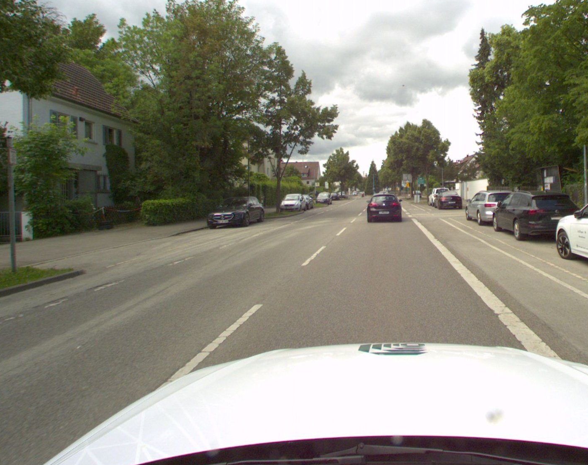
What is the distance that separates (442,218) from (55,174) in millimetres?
18292

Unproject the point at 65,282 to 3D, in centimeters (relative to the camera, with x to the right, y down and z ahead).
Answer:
(-415, 88, 908)

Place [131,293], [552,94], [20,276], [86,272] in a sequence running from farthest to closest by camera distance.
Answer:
1. [552,94]
2. [86,272]
3. [20,276]
4. [131,293]

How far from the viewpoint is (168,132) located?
82.8ft

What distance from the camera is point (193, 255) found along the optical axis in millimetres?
11837

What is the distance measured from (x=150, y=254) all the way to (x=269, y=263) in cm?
446

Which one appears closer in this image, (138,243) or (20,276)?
(20,276)

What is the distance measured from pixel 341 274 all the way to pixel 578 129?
1154cm

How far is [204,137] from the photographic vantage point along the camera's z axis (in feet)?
84.8

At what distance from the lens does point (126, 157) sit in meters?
29.8

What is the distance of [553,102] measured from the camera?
17.1 m

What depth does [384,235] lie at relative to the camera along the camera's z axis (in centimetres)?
1373

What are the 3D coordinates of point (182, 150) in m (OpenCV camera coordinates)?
(-6.25, -4.85, 25.72)

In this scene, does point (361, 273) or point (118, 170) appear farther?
point (118, 170)

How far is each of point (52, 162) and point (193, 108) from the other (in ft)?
28.3

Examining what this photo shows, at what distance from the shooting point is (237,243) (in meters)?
13.9

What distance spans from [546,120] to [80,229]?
22075 mm

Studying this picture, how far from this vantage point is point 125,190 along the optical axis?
93.6 feet

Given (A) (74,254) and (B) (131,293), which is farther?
(A) (74,254)

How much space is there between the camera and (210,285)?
298 inches

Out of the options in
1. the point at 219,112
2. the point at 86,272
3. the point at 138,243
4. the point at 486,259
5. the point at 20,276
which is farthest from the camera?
the point at 219,112

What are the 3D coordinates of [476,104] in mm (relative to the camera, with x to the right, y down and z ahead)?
(18242, -12585, 36722)

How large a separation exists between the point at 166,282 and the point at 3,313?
2.20m
